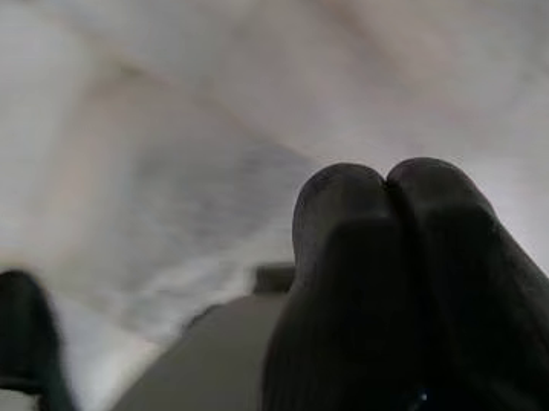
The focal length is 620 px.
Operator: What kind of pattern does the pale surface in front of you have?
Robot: Blurry marbling in white, grey and pinkish beige
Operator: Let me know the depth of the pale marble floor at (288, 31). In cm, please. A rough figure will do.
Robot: 63
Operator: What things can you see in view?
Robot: Dark gripper fingers, a pale stone-like surface, a grey rounded object, a dark object at the left edge
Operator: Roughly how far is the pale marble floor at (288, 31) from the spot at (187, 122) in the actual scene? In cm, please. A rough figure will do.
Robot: 14
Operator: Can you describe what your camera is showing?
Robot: Two dark, rounded gripper fingers sit side by side in front of a blurry, pale marbled surface, with a smooth grey shape at the bottom and a dark object at the left edge.
